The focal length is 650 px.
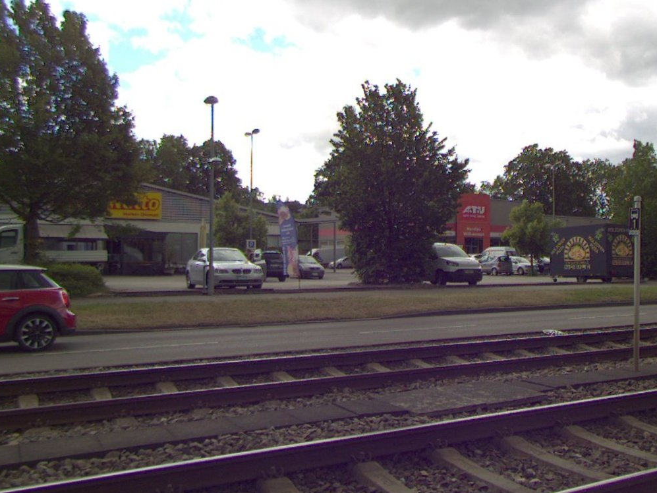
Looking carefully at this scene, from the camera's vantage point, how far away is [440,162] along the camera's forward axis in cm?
2448

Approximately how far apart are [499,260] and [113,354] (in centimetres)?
4412

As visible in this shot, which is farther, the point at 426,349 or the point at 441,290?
the point at 441,290

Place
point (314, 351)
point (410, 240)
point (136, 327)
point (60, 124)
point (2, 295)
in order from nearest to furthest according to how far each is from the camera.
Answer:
point (314, 351)
point (2, 295)
point (136, 327)
point (60, 124)
point (410, 240)

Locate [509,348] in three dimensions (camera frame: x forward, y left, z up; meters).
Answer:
(9.33, -2.66, -1.43)

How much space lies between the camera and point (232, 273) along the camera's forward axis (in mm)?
21710

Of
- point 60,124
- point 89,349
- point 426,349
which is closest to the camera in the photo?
point 426,349

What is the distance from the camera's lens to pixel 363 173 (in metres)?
25.5

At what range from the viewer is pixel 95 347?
10.3m

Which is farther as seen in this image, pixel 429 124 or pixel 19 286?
pixel 429 124

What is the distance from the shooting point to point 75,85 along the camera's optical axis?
19447mm

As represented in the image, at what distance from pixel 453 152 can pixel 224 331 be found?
14260 mm

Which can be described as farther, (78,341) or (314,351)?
(78,341)

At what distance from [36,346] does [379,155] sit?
15125 mm

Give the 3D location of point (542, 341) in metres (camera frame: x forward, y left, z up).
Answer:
(9.91, -3.32, -1.42)

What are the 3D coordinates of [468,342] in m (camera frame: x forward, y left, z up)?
(9.44, -2.06, -1.35)

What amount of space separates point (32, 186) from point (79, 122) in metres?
2.49

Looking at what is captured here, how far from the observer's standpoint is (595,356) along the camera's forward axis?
823 centimetres

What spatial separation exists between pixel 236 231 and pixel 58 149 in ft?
71.1

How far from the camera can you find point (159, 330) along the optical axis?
43.2 feet

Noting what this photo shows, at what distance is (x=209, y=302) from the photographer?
16.8 m

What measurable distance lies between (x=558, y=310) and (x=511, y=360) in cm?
956

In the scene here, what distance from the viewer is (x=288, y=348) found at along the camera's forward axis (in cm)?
888
